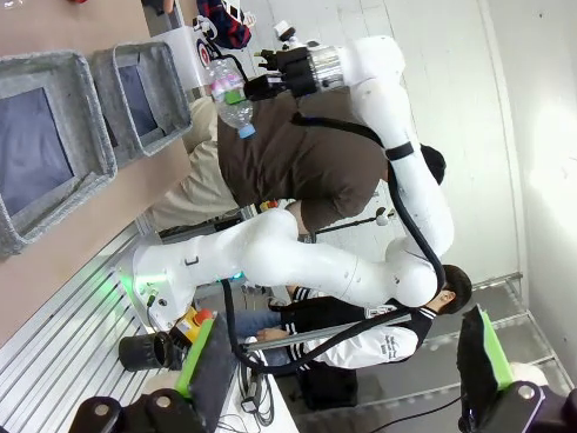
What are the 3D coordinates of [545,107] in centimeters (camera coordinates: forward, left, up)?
(248.2, -175.5, 75.1)

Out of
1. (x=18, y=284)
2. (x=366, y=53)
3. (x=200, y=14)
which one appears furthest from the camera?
(x=200, y=14)

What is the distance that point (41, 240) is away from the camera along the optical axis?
0.547m

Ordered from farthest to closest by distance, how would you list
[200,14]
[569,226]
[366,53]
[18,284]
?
1. [569,226]
2. [200,14]
3. [366,53]
4. [18,284]

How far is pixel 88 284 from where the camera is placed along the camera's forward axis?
832 mm

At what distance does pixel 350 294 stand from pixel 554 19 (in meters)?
2.232

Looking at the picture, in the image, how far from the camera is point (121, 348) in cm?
86.4

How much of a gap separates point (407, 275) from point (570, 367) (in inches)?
113.73

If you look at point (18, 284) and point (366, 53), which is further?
point (366, 53)

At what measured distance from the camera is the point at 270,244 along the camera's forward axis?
0.874 meters

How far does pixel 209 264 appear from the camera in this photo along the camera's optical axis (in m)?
0.946

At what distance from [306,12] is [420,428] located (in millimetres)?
3365

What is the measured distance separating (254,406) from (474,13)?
132.80 inches

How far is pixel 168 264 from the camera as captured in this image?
96.9cm

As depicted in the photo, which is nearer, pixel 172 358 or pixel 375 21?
pixel 172 358

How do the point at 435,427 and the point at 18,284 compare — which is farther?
the point at 435,427

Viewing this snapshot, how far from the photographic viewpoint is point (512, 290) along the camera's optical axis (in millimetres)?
3732

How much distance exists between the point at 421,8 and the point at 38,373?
138.95 inches

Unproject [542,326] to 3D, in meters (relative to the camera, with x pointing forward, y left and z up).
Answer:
(3.244, -2.252, -0.996)

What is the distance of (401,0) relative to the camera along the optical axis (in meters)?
3.106

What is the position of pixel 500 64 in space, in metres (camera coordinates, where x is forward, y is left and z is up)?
(3.105, -1.758, 1.284)

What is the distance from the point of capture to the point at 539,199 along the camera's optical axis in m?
2.956

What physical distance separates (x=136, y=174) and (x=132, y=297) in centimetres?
29.3
